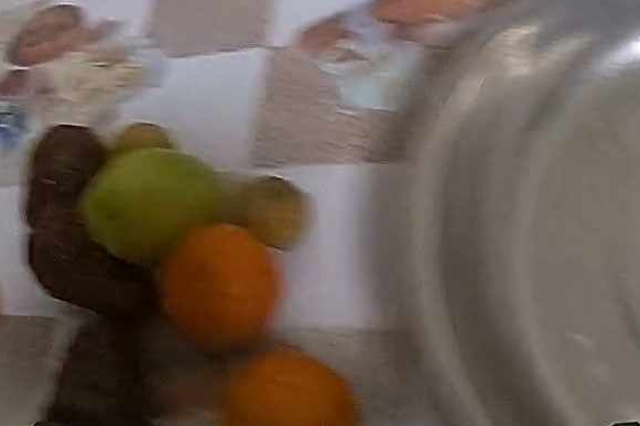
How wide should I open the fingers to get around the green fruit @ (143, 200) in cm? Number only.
4.4
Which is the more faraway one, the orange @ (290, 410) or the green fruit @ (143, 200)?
green fruit
